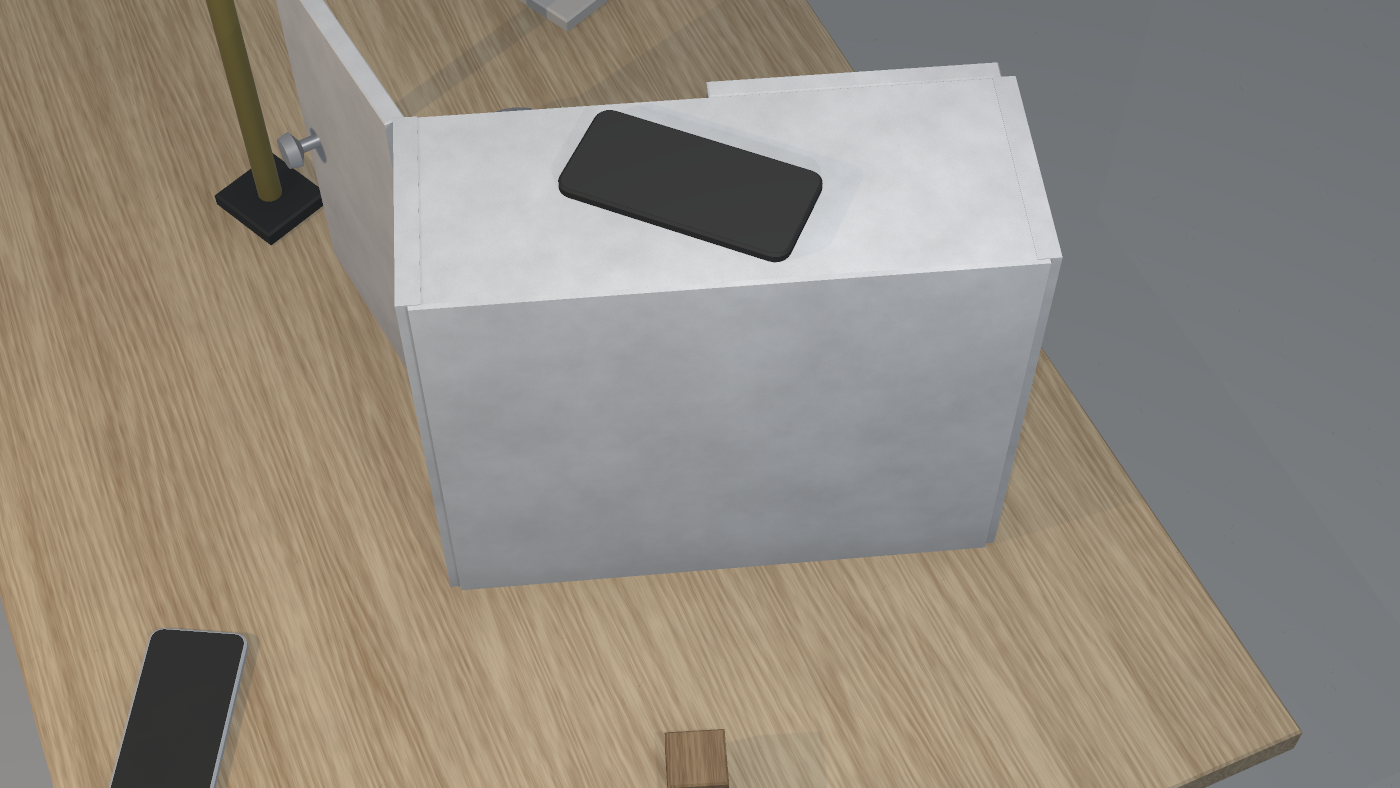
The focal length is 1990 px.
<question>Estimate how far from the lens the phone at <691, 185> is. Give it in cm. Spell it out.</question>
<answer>one hundred twenty-three centimetres</answer>
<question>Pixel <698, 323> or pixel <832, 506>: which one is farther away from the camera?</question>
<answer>pixel <832, 506></answer>
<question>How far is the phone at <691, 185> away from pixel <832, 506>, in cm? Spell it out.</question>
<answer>twenty-nine centimetres</answer>
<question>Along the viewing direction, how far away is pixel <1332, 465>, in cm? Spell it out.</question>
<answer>two hundred twenty-nine centimetres</answer>
